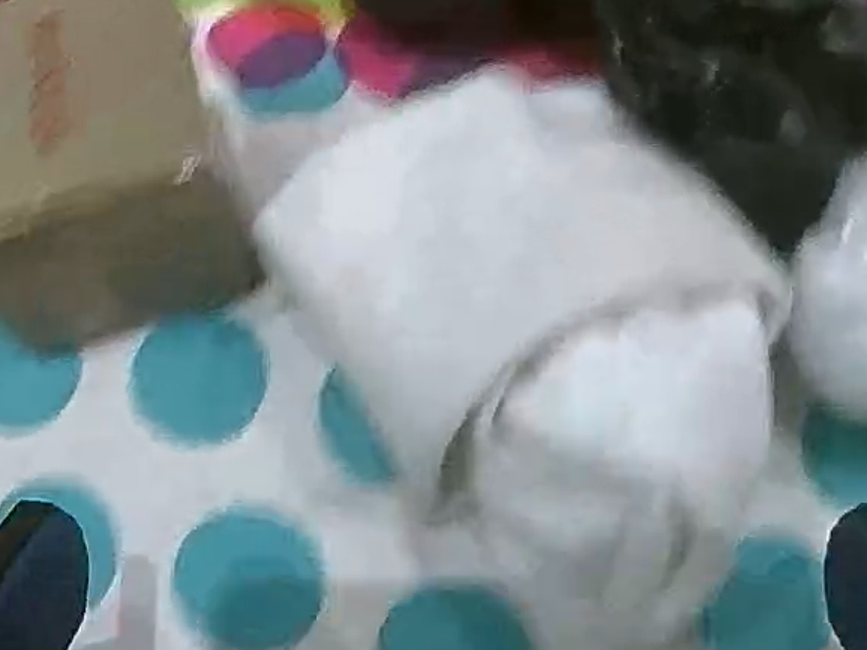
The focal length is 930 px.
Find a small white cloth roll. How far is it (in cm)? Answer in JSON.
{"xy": [548, 317], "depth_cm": 10.9}
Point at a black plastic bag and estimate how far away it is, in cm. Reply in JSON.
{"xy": [731, 39], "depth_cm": 13.8}
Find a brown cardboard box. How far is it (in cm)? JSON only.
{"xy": [89, 215], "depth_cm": 12.2}
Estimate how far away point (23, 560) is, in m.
0.089
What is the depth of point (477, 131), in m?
0.128
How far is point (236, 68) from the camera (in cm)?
18.6
